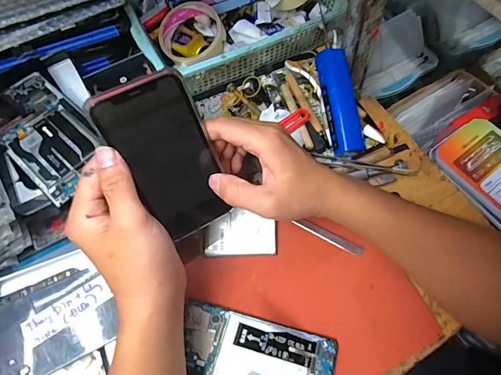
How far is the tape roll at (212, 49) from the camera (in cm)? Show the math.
Opposite edges: (158, 35), (226, 35)
True size ≈ 9.2 cm
Size in pixels = 226 - 158 = 68 px
Focal length ≈ 350 px
Depth = focal length · true size / size in pixels = 350 · 9.2 / 68 = 47.4 cm
